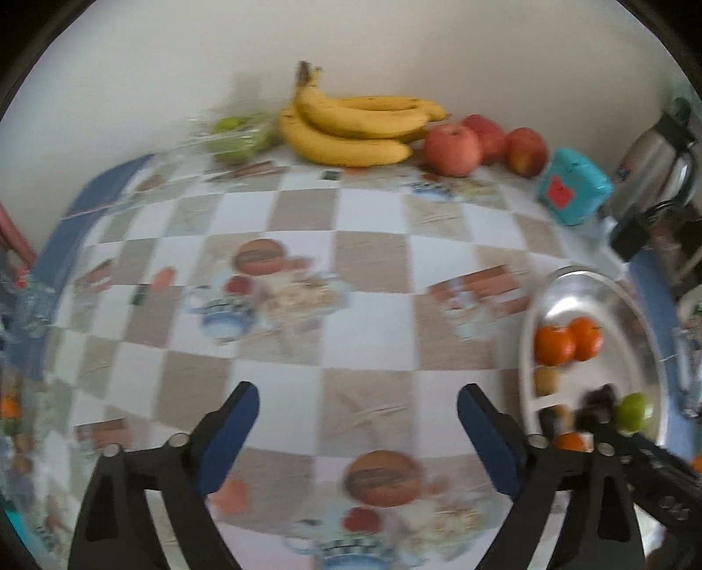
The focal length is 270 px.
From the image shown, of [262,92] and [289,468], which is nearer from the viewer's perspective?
[289,468]

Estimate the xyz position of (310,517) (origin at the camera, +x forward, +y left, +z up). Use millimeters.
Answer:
(133, 29, -134)

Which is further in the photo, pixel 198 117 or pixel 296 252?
pixel 198 117

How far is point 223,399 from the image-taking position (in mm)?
169

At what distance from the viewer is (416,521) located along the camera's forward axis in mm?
133

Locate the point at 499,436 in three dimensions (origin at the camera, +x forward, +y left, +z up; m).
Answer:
(0.072, -0.047, -0.042)

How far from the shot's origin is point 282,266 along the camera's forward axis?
0.730 feet

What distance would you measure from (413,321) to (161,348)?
0.690ft

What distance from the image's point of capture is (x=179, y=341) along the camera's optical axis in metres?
0.19

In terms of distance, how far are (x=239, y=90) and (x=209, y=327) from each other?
391mm

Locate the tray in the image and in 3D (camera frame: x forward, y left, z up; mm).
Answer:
[570, 289], at (199, -207, 19)

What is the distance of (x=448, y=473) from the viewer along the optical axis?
0.15m

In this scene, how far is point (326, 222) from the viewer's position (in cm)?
24.4

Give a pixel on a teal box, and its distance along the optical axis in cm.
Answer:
(570,187), 23.2 cm

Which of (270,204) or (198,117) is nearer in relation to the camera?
(270,204)

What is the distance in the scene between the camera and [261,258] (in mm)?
227

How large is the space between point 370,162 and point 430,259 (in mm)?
145

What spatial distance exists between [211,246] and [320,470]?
220 millimetres

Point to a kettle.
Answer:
[658,162]

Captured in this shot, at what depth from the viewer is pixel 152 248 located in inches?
9.12
